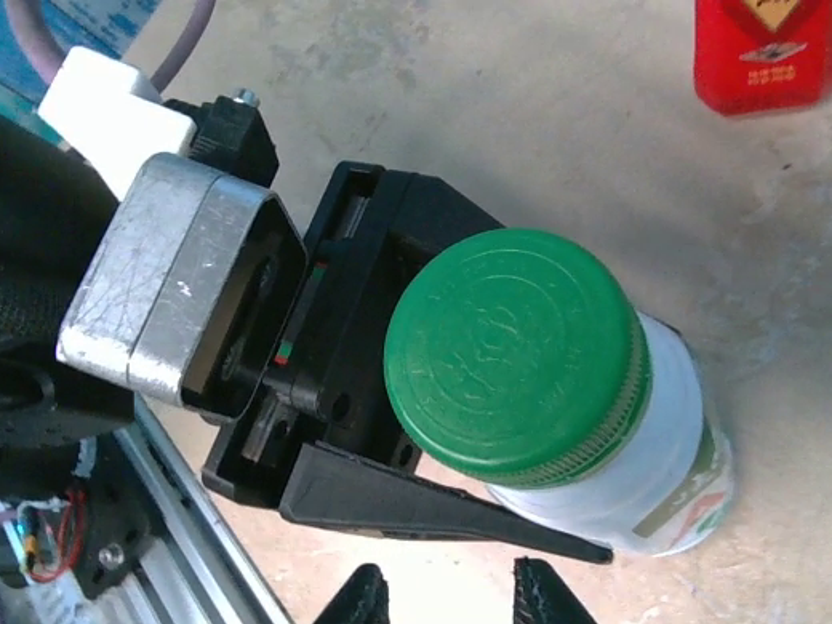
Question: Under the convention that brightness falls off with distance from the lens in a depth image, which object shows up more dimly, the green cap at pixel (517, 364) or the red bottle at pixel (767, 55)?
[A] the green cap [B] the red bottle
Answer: [B]

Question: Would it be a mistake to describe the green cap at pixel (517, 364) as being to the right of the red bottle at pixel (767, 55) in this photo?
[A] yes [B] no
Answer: [A]

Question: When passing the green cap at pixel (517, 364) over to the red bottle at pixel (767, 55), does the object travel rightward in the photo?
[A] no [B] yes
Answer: [B]

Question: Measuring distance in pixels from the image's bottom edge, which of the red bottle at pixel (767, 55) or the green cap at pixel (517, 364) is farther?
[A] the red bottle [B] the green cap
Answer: [A]

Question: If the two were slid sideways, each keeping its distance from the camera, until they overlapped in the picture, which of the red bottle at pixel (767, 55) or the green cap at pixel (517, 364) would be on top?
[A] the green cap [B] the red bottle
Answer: [A]

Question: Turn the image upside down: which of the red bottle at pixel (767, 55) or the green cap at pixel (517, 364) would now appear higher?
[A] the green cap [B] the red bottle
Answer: [A]

